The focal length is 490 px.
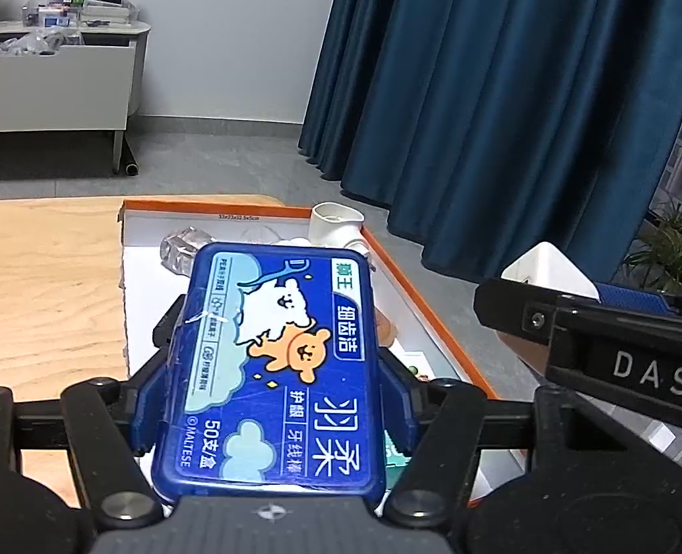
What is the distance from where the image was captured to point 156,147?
5.256 feet

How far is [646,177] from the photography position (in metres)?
0.82

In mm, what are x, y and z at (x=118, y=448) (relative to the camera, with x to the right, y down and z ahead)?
(-37, 30, 73)

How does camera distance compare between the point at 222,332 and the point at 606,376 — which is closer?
the point at 606,376

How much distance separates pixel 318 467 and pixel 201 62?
179.1 centimetres

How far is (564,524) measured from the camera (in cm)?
5.6

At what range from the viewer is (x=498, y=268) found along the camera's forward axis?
127.8 centimetres

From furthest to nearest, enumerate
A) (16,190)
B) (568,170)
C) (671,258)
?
(671,258)
(16,190)
(568,170)

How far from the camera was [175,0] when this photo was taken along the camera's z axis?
4.696 feet

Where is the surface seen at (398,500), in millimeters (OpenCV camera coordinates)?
(9, 32, 66)

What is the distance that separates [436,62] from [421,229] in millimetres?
495

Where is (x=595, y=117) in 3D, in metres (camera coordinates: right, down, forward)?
(0.578, -0.341, 0.952)

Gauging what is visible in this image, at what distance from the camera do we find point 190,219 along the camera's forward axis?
17.03 inches

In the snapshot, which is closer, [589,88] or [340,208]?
[340,208]

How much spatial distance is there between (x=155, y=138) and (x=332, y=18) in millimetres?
787

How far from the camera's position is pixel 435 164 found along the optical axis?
4.519ft

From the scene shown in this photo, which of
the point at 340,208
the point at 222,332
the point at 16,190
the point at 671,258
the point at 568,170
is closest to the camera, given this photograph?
the point at 222,332

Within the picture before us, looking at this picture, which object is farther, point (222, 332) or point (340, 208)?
point (340, 208)

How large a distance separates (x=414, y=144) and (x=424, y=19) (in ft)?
1.29

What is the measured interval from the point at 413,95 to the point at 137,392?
149.4 centimetres

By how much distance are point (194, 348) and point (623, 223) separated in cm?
97.9

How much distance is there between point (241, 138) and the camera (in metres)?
1.86

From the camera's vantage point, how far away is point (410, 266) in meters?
1.37
